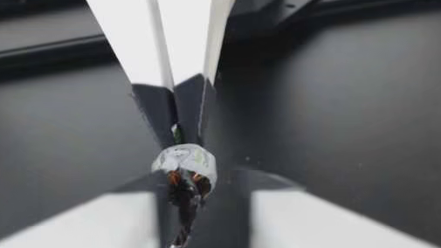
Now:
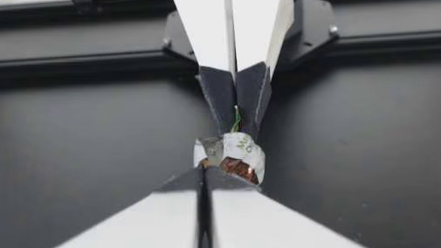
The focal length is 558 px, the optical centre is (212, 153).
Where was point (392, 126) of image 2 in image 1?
[383, 81]
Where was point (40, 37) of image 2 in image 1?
[20, 28]
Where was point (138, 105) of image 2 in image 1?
[123, 86]
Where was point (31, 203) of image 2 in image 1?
[22, 196]
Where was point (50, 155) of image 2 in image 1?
[37, 145]
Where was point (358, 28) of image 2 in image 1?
out of view
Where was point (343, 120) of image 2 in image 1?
[333, 80]
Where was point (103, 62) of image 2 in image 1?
[84, 46]
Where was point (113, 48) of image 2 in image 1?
[93, 31]
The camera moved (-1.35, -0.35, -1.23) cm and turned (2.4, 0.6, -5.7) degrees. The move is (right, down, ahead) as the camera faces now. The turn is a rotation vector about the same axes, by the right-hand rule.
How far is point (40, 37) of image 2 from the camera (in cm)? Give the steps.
Match in image 1: (20, 28)
Lens distortion: small
Without the rotation = (20, 28) rotated by (-2.4, -0.6, 5.7) degrees = (27, 33)
Disparity in x = 27 - 40 = -13 px
Pixels from centre = 27 - 212 = -185 px
Depth = (focal length * move right - pixels from centre * move ahead) / disparity = (558 * (-1.35) - (-185) * (-1.23)) / (-13) = (-753.3 - 227.55) / (-13) = -980.85 / (-13) = 75.5 cm
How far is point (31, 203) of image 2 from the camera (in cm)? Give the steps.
Match in image 1: (22, 196)
Lens distortion: small
Without the rotation = (22, 196) rotated by (-2.4, -0.6, 5.7) degrees = (10, 200)
Disparity in x = 10 - 31 = -21 px
Pixels from centre = 10 - 212 = -202 px
Depth = (focal length * move right - pixels from centre * move ahead) / disparity = (558 * (-1.35) - (-202) * (-1.23)) / (-21) = (-753.3 - 248.46) / (-21) = -1001.76 / (-21) = 47.7 cm
